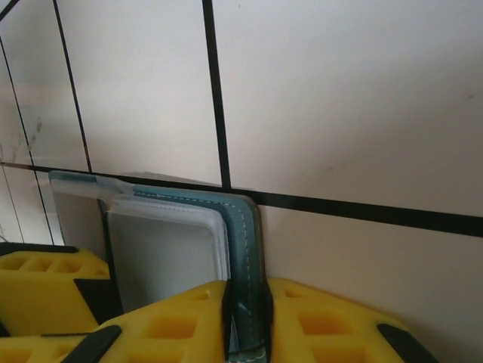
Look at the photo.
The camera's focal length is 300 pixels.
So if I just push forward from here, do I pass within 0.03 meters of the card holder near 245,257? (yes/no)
Yes.
